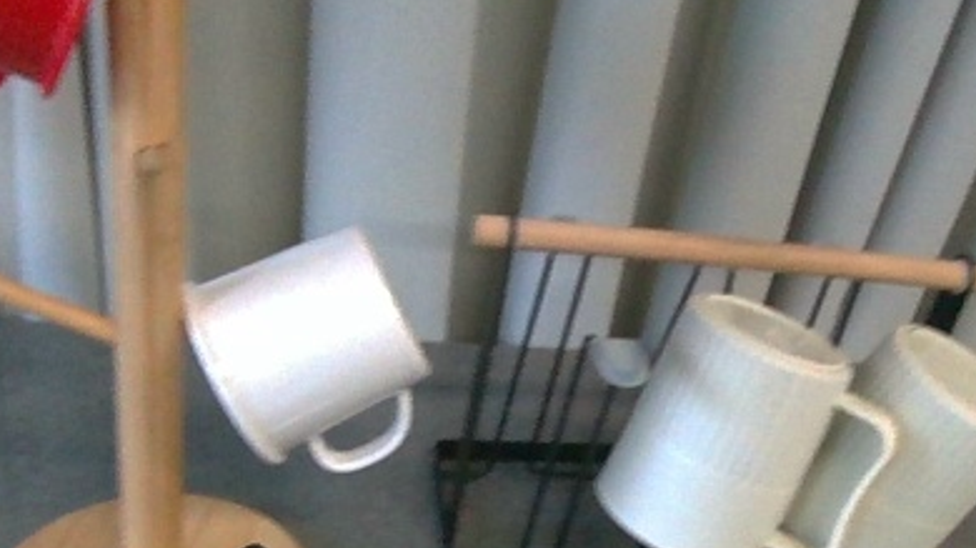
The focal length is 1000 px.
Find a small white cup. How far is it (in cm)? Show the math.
Pixel: (301, 336)
Opposite edges: (223, 403), (400, 315)
Apparent size = √((400 - 223)² + (403 - 315)²) = 198 px
Physical size ≈ 6.6 cm
Depth = focal length · physical size / apparent size = 1000 · 6.6 / 198 = 33.3 cm
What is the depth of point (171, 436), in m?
0.363
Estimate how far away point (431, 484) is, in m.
0.526
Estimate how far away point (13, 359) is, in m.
0.543
